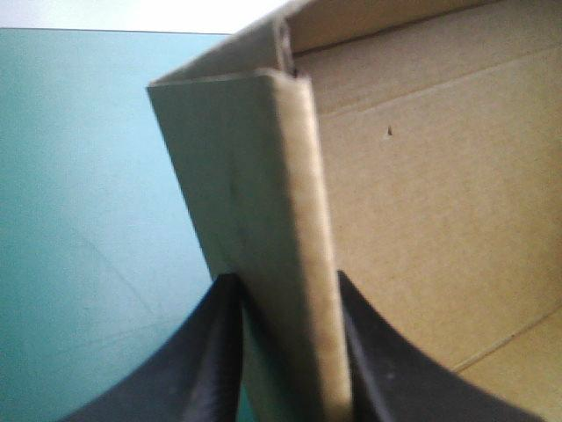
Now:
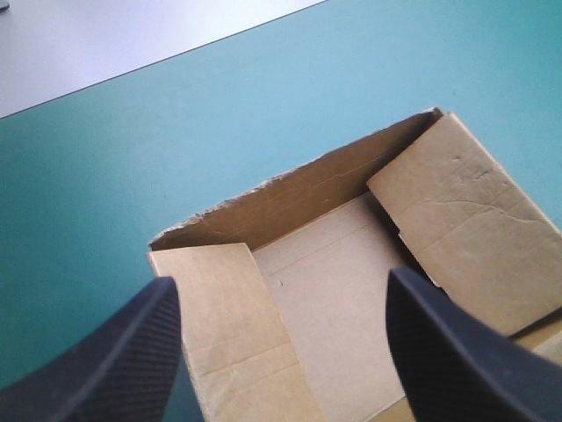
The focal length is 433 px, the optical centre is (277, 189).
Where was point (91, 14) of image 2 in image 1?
out of view
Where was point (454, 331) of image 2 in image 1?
on the gripper
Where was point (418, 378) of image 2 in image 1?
on the gripper
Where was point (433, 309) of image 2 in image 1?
on the gripper
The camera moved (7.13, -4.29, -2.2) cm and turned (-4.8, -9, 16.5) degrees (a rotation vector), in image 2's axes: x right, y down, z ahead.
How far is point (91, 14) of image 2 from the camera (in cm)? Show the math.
Same point in image 1: out of view, so can't triangulate
Estimated depth ≈ 59.3 cm
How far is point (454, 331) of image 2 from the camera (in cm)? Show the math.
Same point in image 1: it moves with the camera, so can't triangulate
Estimated depth ≈ 8.4 cm
